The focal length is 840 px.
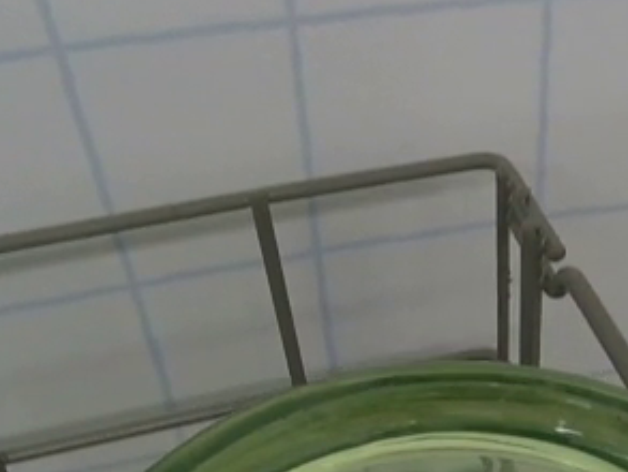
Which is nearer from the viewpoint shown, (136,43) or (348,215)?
(136,43)

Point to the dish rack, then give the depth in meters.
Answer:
(271, 241), 0.235 meters

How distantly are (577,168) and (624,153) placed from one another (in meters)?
0.016

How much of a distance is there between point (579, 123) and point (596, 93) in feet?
0.035

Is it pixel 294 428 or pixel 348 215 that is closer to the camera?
pixel 294 428

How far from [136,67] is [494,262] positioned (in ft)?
0.427

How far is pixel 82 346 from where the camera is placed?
0.945 feet

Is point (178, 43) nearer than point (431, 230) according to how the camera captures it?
Yes

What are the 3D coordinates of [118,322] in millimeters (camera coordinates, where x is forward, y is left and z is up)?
(284, 63, -29)

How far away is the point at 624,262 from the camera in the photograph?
29.2 cm

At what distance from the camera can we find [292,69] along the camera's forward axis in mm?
243

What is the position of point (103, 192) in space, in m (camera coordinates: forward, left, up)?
(0.259, 0.060, 0.012)

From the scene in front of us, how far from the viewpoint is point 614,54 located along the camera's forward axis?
24.8 cm

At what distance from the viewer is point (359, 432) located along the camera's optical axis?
95 mm

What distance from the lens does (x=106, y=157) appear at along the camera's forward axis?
0.829 ft

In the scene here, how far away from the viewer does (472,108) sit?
254mm

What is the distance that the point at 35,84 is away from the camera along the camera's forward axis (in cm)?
24.0

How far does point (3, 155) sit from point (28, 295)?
0.048 metres
